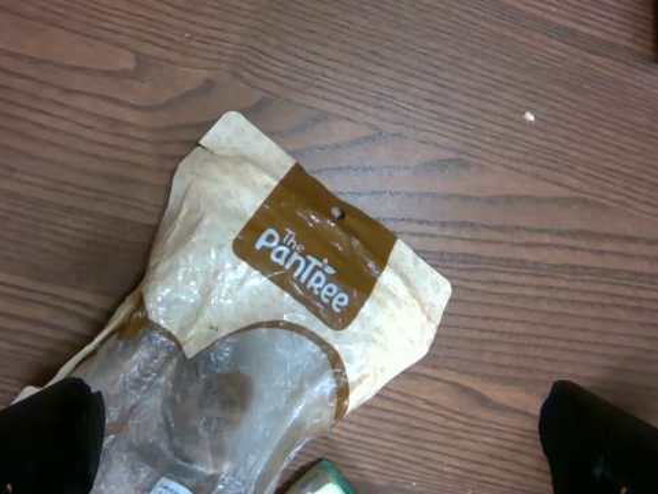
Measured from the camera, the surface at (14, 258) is 8.3 in away.
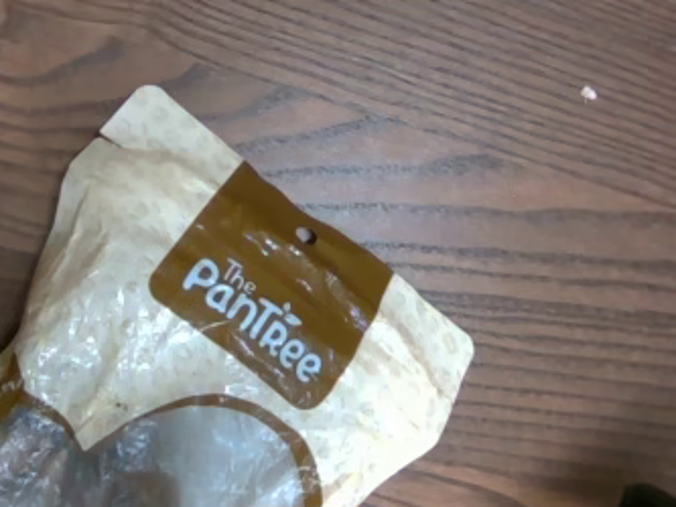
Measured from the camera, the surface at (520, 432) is 10.4 in away.
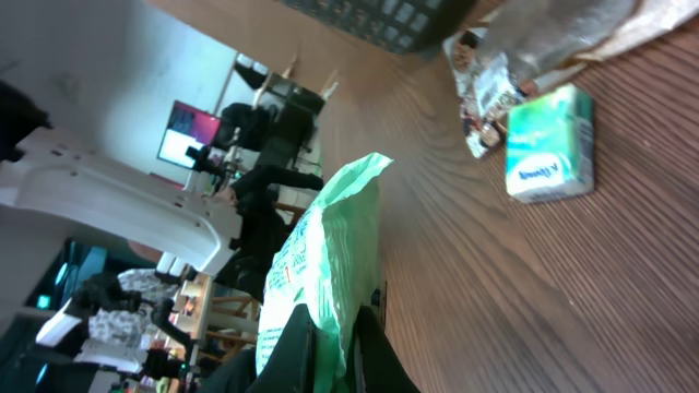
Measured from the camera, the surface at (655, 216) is 7.7 in away.
